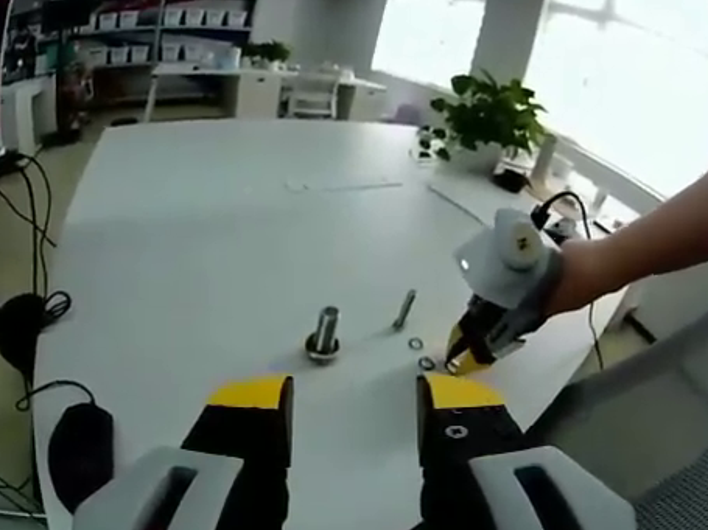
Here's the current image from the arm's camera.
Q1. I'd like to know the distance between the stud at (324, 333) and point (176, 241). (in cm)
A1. Approximately 28.4 cm

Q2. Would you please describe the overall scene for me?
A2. A white table in a bright room holds some metal hardware, a leafy green plant and a few other items. A person's arm reaches in from the right with a hand-held gripper, while another gripper's yellow-tipped jaws are open in the foreground. Shelves with white bins and more furniture stand in the background.

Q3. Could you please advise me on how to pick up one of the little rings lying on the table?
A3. Pinch it gently by its edges.

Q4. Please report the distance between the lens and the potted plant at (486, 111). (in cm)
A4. Approximately 94.3 cm

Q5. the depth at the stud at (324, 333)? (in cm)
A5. Approximately 32.7 cm

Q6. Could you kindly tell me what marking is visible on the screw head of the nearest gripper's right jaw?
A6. The screw head has a cross-shaped recess.

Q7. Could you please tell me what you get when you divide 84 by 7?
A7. It is 12.

